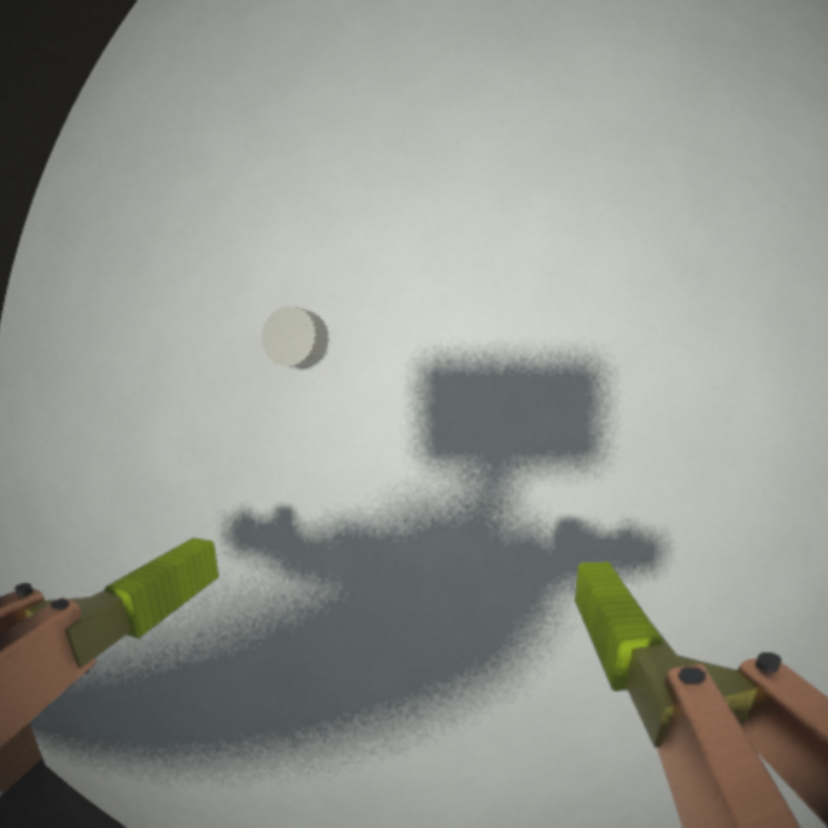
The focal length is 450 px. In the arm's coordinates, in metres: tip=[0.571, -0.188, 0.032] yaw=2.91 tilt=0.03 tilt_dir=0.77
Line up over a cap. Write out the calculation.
Cap: at (294, 337)
Going straight down, the gripper lands at: (416, 513)
Gap right in the picture ≈ -0.042 m
Gap up in the picture ≈ 0.066 m
Picture right, in the arm's axes = (cos(yaw), sin(yaw)) = (cos(2.91), sin(2.91)) = (-0.973, 0.230)
Picture up, in the arm's axes = (-sin(yaw), cos(yaw)) = (-0.230, -0.973)
Move = gap right * picture right + gap up * picture up = -0.042 * (-0.973, 0.230) + 0.066 * (-0.230, -0.973) = (0.026, -0.074) m
Target = tip + move = (0.571, -0.188) + (0.026, -0.074) = (0.597, -0.262) m
Length of the move = sqrt(0.026^2 + (-0.074)^2) = 0.078 m
Lined up before moving (within 0.02 m)? 0.078 >= 0.02, so no
